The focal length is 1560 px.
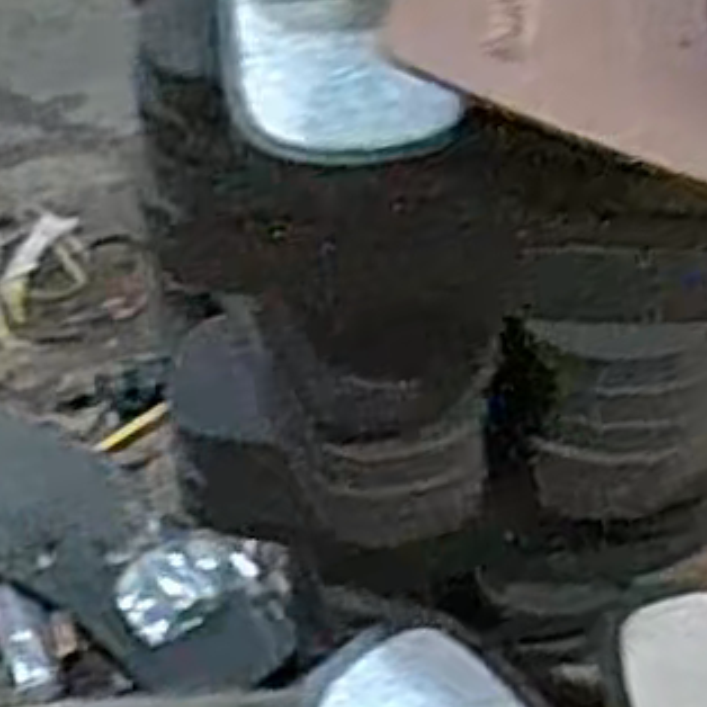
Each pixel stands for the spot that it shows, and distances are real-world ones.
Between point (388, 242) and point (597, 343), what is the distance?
82 mm

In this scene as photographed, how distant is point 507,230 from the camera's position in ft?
1.79

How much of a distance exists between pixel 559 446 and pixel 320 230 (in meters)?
0.12

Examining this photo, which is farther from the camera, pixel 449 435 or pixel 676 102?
pixel 449 435

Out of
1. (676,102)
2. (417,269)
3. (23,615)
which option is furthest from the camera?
(23,615)

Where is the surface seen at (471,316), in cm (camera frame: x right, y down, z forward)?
(4.2, -1.3, 55.7)

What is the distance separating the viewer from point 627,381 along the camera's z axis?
0.55 meters

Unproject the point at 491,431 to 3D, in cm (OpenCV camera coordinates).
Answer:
(5.1, 2.8, 56.9)

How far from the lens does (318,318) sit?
57.1 cm

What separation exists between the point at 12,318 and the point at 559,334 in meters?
0.53

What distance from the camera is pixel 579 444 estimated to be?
564mm

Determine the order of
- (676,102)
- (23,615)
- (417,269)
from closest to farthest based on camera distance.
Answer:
(676,102)
(417,269)
(23,615)

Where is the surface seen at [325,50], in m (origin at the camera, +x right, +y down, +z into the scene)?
(-0.008, -0.088, 0.453)

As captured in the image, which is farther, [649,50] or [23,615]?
[23,615]

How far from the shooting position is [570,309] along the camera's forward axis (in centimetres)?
54.9

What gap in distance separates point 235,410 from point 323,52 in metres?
0.18

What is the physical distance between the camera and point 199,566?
81.4cm

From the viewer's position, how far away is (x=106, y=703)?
73.8cm

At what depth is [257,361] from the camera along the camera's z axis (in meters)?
0.58

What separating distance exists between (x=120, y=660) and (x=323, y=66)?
1.391 ft

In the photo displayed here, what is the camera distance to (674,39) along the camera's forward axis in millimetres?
462

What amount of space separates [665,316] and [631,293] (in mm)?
14

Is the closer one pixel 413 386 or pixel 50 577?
pixel 413 386
